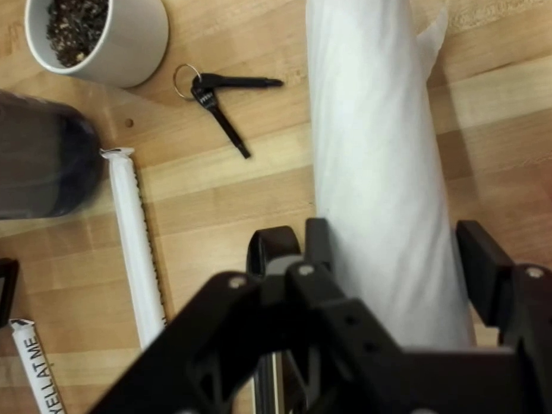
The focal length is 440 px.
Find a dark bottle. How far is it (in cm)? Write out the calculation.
Position in the image: (18, 157)
Endpoints: (18, 95), (18, 218)
Size in the image = 218 - 95 = 123 px
Real size ≈ 8.4 cm
Distance from the camera = focal length · real size / size in the image = 440 · 8.4 / 123 = 30.0 cm
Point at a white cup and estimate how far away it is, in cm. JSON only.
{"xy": [123, 59], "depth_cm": 29.1}
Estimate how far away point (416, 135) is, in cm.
15.8
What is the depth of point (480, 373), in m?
0.09
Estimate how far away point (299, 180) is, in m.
0.28
